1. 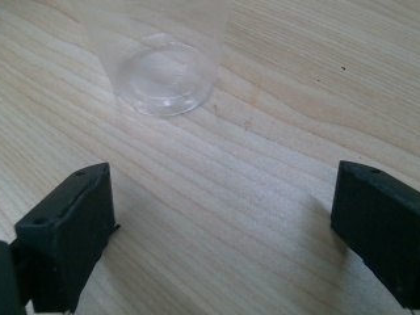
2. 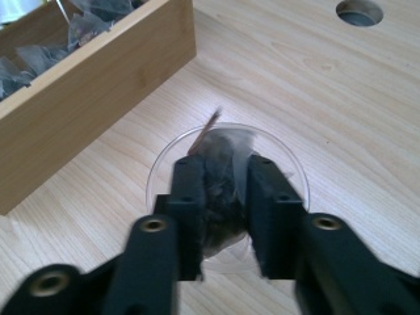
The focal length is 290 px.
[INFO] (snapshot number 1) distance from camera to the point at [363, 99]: 132 mm
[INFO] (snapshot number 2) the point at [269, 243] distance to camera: 75 mm
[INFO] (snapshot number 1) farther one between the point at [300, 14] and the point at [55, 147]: the point at [300, 14]
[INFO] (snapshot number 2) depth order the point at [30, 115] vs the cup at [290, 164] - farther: the cup at [290, 164]
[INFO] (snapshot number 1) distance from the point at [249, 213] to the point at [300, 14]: 120 mm
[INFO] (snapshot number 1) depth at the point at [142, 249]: 97 mm
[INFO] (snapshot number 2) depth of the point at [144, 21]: 216 mm
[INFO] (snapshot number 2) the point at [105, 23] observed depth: 237 mm
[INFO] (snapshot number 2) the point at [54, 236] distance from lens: 209 mm
